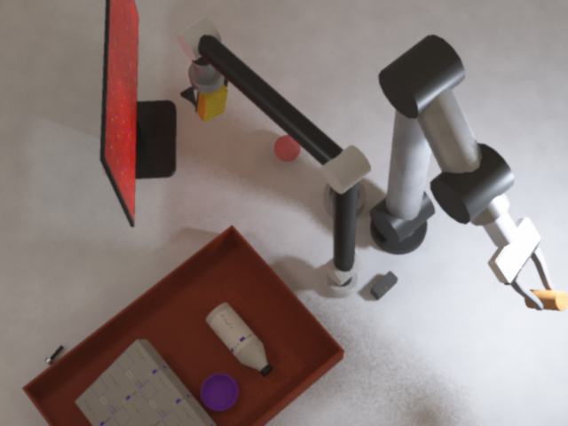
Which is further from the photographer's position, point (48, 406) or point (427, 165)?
point (48, 406)

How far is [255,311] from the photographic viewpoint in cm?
219.2

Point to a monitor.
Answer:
(122, 113)

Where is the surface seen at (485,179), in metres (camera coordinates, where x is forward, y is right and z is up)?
(1.663, 0.361, 0.060)

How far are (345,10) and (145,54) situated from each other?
553 mm

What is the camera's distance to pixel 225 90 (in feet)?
6.934

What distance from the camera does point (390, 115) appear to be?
2.390 meters

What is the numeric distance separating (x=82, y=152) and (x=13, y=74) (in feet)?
1.005

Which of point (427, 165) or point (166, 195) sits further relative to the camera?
point (166, 195)

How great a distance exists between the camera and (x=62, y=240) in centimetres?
227.4

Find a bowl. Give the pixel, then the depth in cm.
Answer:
[218,391], 211.7 cm

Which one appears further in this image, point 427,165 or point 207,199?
point 207,199

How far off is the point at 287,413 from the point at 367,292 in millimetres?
342

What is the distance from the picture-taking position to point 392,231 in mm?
2129

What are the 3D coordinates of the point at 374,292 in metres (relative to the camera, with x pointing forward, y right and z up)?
(2.176, 0.211, -0.186)

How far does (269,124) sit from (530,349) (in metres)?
0.847

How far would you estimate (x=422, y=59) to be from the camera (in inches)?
63.42

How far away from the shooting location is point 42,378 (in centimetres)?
208.2

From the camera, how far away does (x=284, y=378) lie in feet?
6.987
